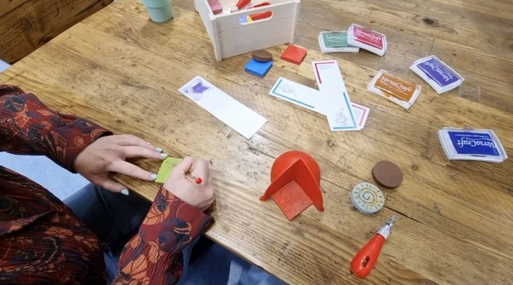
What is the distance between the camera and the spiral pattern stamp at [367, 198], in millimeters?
526 mm or so.
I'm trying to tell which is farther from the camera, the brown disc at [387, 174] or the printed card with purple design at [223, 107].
The more distant is the printed card with purple design.
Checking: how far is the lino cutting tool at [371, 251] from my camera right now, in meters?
Estimated at 0.475 m.
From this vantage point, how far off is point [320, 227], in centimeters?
Estimated at 50.9 cm.
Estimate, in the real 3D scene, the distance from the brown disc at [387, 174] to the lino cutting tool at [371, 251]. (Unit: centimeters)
My estimate is 12.8 cm.
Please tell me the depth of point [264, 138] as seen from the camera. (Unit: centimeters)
Roughly 59.9 cm.
